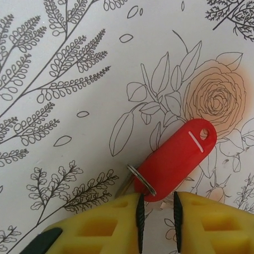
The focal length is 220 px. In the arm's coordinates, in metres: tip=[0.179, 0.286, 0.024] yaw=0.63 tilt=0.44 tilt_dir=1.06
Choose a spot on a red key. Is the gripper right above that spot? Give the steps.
Red key: pixel (180, 156)
Spot straight below the gripper: (154, 195)
Gap right in the picture ~ 0.014 m
Gap up in the picture ~ 0.016 m
Picture right, in the arm's axes = (cos(yaw), sin(yaw)) = (cos(0.63), sin(0.63)) = (0.808, 0.589)
Picture up, in the arm's axes = (-sin(yaw), cos(yaw)) = (-0.589, 0.808)
Move = gap right * picture right + gap up * picture up = 0.014 * (0.808, 0.589) + 0.016 * (-0.589, 0.808) = (0.002, 0.021) m
Target = tip + move = (0.179, 0.286) + (0.002, 0.021) = (0.181, 0.307) m
Distance to move = sqrt(0.002**2 + 0.021**2) = 0.021 m
Lined up (within 0.02 m)? 0.021 >= 0.02, so no
